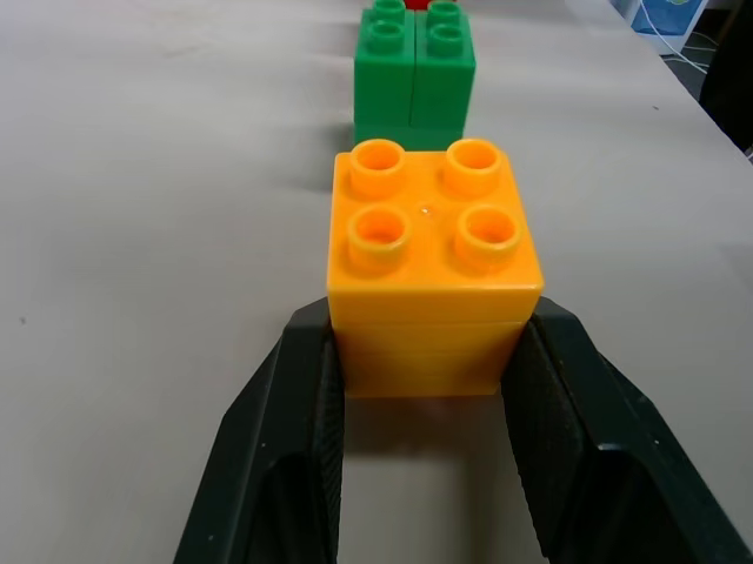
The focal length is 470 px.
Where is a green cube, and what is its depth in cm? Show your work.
Position in the image: (445, 61)
Opposite edges: (415, 63), (474, 66)
Size in pixels = sqrt((474 - 415)^2 + (66 - 63)^2) = 59 px
Actual size ≈ 1.5 cm
Depth = focal length * actual size / size in pixels = 470 * 1.5 / 59 = 11.9 cm
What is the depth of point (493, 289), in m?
0.071
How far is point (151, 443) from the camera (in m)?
0.083
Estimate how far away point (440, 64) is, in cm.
11.7
